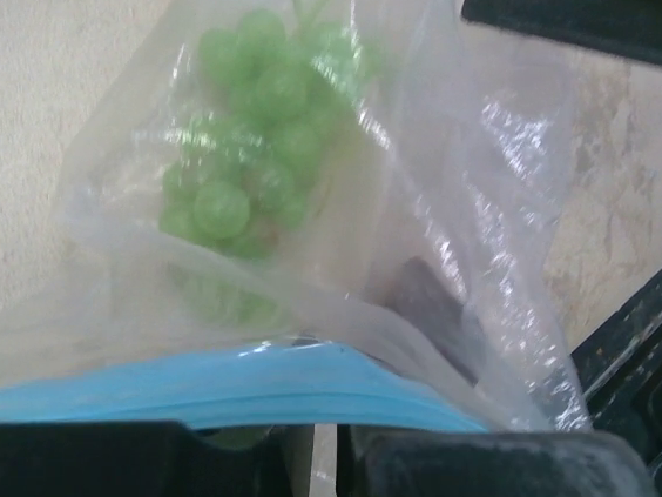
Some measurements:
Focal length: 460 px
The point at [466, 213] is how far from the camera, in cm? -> 26 cm
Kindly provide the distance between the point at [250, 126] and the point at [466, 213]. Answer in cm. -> 13 cm
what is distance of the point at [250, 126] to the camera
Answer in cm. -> 20 cm
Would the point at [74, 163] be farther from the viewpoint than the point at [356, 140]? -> no
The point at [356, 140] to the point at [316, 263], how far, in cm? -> 7 cm
